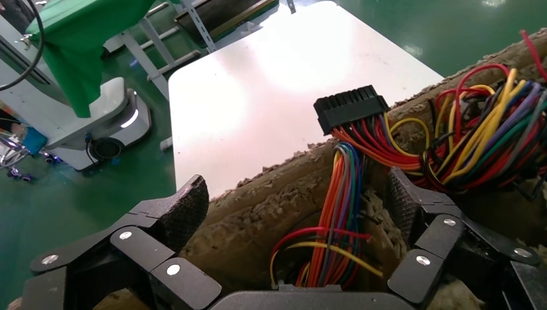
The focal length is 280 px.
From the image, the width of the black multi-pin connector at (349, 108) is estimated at 1.9 centimetres.
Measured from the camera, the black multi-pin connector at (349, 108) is 16.3 centimetres away.
